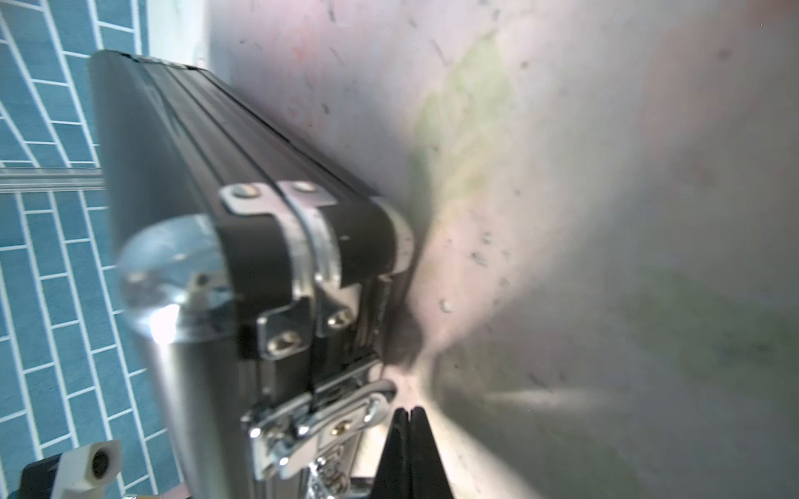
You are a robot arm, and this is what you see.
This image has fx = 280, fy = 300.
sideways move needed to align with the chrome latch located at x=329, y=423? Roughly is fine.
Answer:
left 24 millimetres
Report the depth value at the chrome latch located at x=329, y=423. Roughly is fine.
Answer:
78 millimetres
